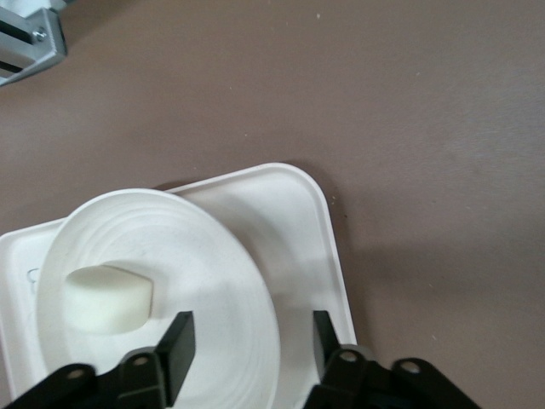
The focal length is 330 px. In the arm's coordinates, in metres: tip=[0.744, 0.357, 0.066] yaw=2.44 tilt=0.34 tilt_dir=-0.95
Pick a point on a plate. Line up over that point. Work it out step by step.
Plate: at (150, 233)
Spot straight below the gripper: (283, 295)
Offset right in the image ≈ -0.090 m
Offset up in the image ≈ 0.039 m
Image right, in the arm's axes = (cos(yaw), sin(yaw)) = (cos(2.44), sin(2.44)) = (-0.764, 0.645)
Image up, in the arm's axes = (-sin(yaw), cos(yaw)) = (-0.645, -0.764)
Move = offset right × image right + offset up × image up = -0.090 × (-0.764, 0.645) + 0.039 × (-0.645, -0.764) = (0.044, -0.088) m
Target = tip + move = (0.744, 0.357) + (0.044, -0.088) = (0.788, 0.269) m
Length of the move = √(0.044² + (-0.088)²) = 0.098 m
Lined up to begin with (within 0.02 m)? 0.098 ≥ 0.02, so no
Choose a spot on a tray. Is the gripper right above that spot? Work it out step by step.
Tray: at (273, 206)
Spot straight below the gripper: (283, 295)
Offset right in the image ≈ -0.006 m
Offset up in the image ≈ 0.057 m
Image right, in the arm's axes = (cos(yaw), sin(yaw)) = (cos(2.44), sin(2.44)) = (-0.764, 0.645)
Image up, in the arm's axes = (-sin(yaw), cos(yaw)) = (-0.645, -0.764)
Move = offset right × image right + offset up × image up = -0.006 × (-0.764, 0.645) + 0.057 × (-0.645, -0.764) = (-0.032, -0.047) m
Target = tip + move = (0.744, 0.357) + (-0.032, -0.047) = (0.712, 0.310) m
Length of the move = √((-0.032)² + (-0.047)²) = 0.057 m
Lined up (within 0.02 m)? 0.057 ≥ 0.02, so no
